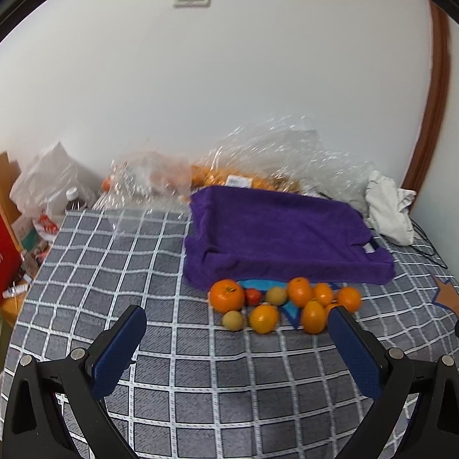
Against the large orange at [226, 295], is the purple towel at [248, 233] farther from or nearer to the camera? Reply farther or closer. farther
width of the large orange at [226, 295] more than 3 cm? yes
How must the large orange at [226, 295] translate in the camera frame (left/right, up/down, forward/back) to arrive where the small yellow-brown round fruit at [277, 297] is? right: 6.3 cm, down: 0.8 cm, forward: 2.4 cm
